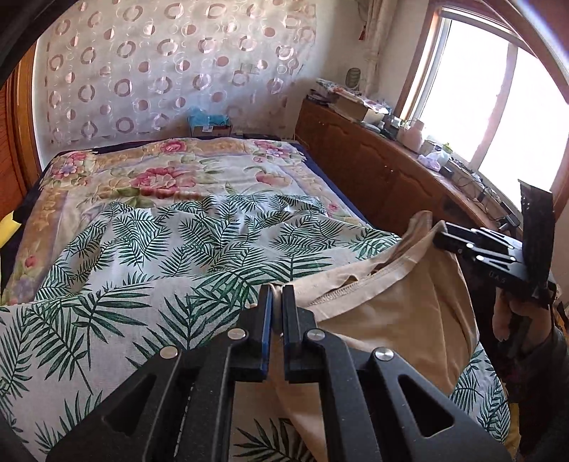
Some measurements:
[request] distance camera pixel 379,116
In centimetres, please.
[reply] roughly 133.9 centimetres
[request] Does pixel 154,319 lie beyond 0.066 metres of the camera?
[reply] yes
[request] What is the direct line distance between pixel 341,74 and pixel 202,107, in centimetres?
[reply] roughly 137.9 centimetres
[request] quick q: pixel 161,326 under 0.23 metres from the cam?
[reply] yes
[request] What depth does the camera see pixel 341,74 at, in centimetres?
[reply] roughly 166.6 centimetres
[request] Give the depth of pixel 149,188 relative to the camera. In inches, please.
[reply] roughly 26.1 inches
